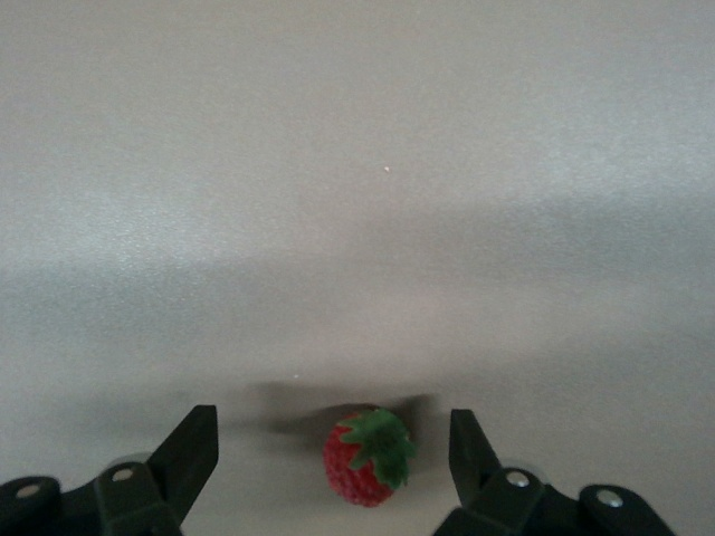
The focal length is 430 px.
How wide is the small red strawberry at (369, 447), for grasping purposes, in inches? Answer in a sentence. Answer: Side to side, the width of the small red strawberry at (369, 447) is about 1.3 inches.
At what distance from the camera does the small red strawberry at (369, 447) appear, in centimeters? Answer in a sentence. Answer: In camera coordinates, the small red strawberry at (369, 447) has a depth of 15.0 centimeters.
